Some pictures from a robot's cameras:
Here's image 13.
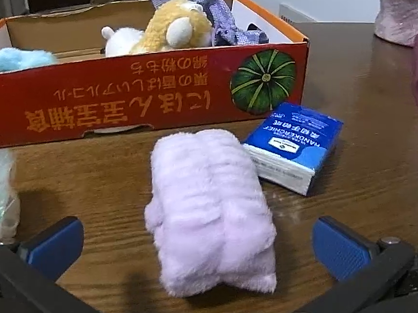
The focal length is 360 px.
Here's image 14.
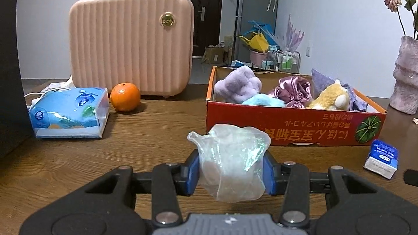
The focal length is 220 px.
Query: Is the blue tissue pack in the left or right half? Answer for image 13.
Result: right
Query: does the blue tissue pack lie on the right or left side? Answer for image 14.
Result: left
